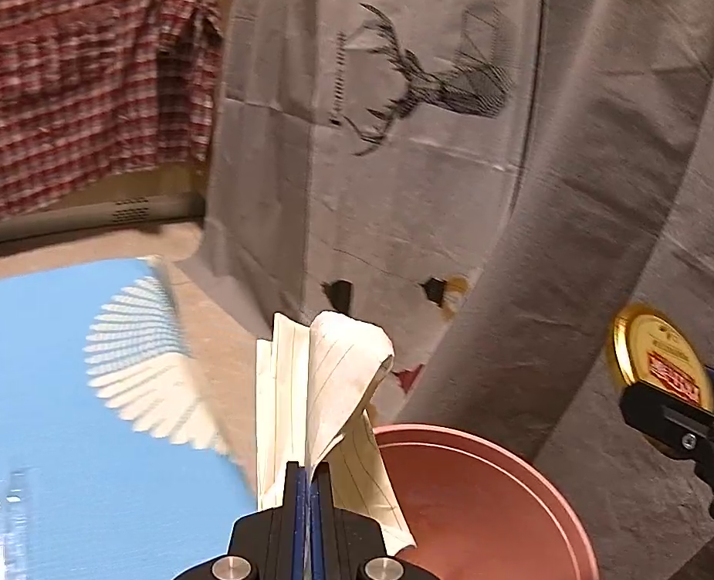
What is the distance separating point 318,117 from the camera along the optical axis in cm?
61.0

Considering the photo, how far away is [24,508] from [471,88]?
505 mm

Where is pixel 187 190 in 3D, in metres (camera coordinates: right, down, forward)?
(-0.464, -0.288, 1.249)

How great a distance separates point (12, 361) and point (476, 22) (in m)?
0.512

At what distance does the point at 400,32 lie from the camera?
0.464 metres

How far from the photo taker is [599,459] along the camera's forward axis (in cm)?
37.3

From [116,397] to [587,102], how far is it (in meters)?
0.416

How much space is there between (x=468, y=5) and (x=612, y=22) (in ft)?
0.508

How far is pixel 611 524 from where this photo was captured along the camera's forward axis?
1.138ft

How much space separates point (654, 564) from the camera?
0.967 feet

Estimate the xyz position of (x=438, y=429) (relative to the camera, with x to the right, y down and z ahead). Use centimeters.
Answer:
(7.1, 11.6, 38.8)

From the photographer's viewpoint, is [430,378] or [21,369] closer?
[21,369]

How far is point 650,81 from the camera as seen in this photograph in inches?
11.72

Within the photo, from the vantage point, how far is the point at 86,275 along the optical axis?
416 mm

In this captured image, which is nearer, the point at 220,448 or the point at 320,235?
the point at 220,448

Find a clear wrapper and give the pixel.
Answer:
(0, 549)

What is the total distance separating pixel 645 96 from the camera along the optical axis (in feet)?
0.993

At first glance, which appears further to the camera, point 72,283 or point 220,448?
point 72,283
